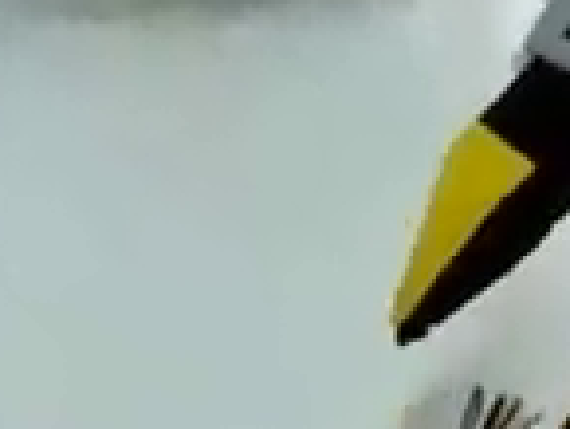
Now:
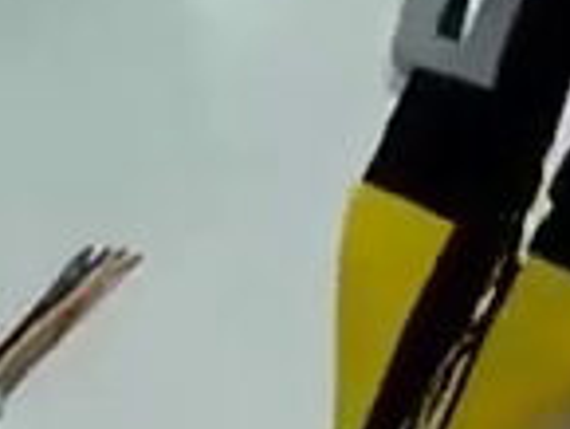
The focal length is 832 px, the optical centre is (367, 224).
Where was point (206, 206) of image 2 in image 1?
out of view
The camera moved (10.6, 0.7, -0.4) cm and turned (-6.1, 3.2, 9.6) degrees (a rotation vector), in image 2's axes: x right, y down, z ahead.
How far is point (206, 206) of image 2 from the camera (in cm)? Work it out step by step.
Same point in image 1: out of view, so can't triangulate
Depth ≈ 25.9 cm
